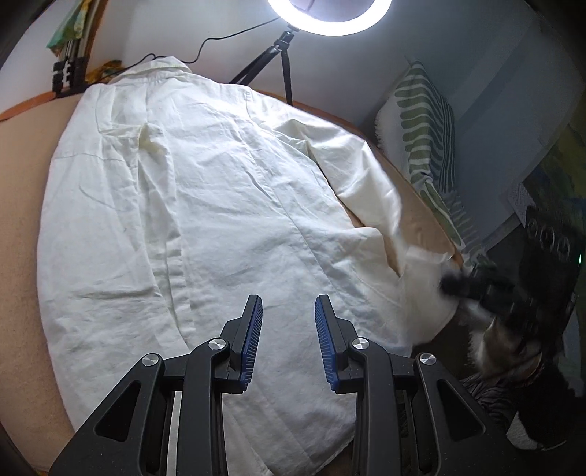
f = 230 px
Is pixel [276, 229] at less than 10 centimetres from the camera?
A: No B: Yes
A
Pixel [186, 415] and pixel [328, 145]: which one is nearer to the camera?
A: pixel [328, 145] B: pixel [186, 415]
B
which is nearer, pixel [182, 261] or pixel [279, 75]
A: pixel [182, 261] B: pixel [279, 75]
A
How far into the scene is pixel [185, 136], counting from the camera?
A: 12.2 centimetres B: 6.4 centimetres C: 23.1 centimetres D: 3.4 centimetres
C
